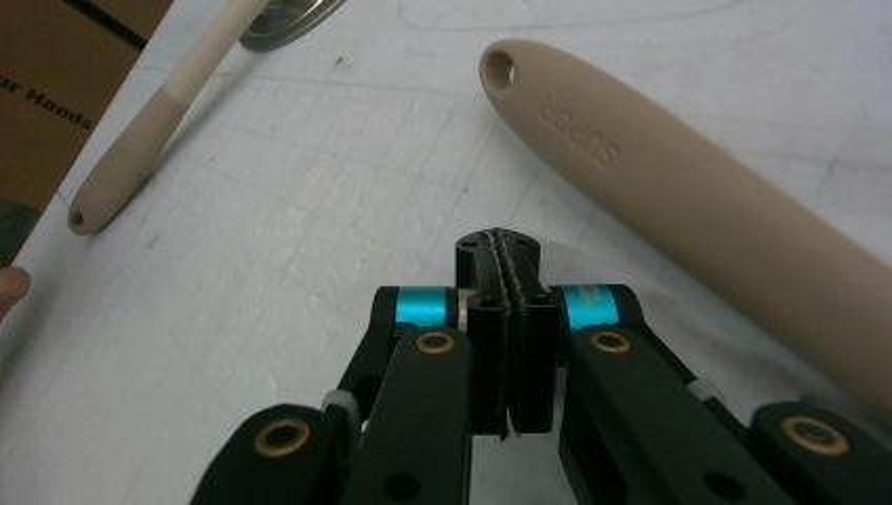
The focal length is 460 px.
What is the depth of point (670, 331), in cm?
8.8
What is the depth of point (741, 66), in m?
0.099
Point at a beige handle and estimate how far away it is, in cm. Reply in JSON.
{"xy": [792, 272], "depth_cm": 7.4}
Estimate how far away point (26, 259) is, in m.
0.352
